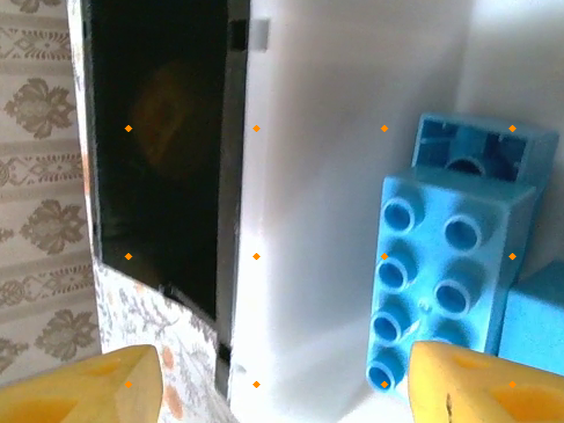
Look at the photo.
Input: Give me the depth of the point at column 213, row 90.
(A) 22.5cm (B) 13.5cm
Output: A
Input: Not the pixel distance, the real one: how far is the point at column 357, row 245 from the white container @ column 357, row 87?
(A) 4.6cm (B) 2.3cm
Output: A
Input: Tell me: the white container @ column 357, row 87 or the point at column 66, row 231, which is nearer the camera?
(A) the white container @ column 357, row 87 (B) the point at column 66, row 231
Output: A
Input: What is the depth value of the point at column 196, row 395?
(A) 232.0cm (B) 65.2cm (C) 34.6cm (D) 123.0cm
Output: C
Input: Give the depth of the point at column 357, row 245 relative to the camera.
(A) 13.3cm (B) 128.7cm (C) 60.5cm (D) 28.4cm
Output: A
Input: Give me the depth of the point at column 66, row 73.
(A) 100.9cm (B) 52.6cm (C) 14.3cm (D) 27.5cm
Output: B
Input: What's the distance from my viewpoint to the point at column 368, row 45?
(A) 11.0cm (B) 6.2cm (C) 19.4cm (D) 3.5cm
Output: A
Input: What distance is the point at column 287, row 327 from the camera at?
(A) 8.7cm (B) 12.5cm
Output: B
